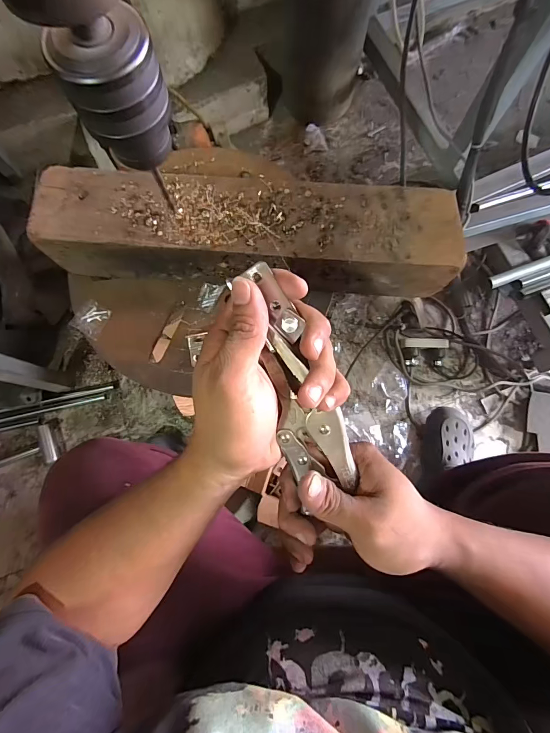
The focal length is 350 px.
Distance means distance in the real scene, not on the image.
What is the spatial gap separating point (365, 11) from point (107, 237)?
0.918 metres

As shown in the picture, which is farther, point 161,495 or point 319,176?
point 319,176

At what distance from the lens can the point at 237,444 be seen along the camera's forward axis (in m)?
0.219

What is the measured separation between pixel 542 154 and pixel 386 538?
1.090 m

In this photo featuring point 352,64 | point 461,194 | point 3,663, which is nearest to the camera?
point 3,663

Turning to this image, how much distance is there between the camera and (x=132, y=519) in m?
0.267

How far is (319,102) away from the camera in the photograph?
0.971 meters

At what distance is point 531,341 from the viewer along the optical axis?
0.928 m

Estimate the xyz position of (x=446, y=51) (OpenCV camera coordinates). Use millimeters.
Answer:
(546, -1006, 1124)

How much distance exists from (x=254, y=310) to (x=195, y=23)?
3.430 feet

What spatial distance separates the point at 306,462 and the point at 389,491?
63 mm

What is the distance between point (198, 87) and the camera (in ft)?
3.139

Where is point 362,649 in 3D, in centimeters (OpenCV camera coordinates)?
(7.9, 25.7, 32.0)

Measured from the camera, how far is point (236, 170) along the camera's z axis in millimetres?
441

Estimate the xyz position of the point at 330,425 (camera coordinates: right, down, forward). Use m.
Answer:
(0.041, 0.043, 0.259)

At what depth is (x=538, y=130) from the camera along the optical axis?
42.28 inches

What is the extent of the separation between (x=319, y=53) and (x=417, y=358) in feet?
2.570

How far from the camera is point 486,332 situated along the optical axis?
37.25 inches

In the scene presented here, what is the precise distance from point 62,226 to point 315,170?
0.902m

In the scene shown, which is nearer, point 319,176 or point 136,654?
point 136,654

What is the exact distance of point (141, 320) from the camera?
15.85 inches

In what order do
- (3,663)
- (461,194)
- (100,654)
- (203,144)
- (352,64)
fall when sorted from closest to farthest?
(3,663), (100,654), (203,144), (461,194), (352,64)
